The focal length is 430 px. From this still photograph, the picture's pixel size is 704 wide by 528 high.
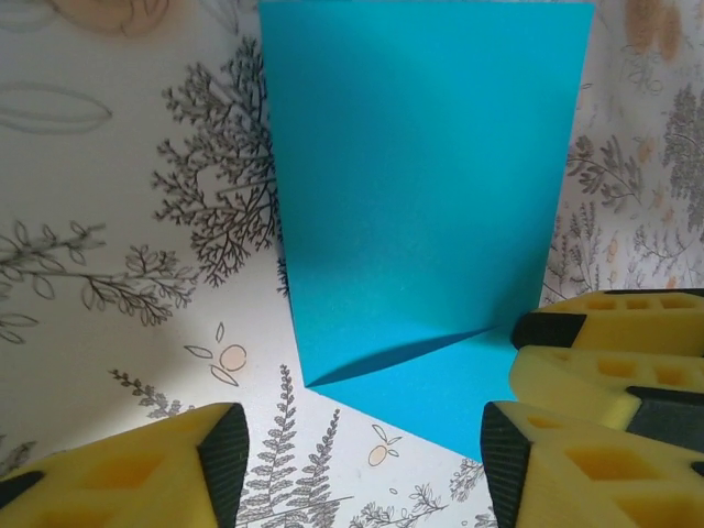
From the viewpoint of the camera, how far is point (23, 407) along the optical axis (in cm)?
8.6

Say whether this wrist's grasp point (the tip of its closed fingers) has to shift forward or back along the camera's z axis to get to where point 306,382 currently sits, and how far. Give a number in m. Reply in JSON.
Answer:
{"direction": "forward", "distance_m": 0.035}

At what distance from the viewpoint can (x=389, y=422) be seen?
15.6 cm

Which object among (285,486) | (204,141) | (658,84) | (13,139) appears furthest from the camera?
(658,84)

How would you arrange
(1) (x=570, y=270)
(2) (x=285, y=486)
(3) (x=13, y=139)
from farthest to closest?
1. (1) (x=570, y=270)
2. (2) (x=285, y=486)
3. (3) (x=13, y=139)

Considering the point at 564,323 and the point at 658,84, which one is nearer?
the point at 564,323

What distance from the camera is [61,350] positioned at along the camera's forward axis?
8.8 centimetres

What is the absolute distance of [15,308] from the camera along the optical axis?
82mm

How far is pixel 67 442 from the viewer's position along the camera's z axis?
0.302 ft

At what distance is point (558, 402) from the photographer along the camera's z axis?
0.402ft

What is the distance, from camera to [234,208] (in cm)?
10.6

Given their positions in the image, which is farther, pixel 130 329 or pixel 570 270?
pixel 570 270

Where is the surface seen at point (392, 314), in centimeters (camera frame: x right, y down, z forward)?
(1.2, 1.6, 14.1)

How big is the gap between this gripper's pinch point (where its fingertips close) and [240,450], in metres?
0.028

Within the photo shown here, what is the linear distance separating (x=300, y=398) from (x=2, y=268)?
81 mm

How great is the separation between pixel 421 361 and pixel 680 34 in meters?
0.263

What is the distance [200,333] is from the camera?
0.106 metres

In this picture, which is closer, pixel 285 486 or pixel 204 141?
pixel 204 141

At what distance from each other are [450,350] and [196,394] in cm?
9.1

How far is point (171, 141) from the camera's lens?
9.4cm

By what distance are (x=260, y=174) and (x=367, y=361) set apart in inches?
2.73

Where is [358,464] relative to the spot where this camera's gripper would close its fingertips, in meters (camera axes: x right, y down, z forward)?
(-0.001, 0.036, 0.056)

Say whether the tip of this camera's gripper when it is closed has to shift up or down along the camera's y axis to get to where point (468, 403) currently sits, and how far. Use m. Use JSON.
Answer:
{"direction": "down", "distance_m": 0.022}

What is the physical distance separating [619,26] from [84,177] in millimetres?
243

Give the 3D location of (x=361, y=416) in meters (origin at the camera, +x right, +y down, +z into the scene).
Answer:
(0.002, 0.052, 0.146)

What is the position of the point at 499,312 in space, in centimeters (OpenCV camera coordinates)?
(5.6, 1.9, 16.7)

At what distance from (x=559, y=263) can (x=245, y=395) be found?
16.8cm
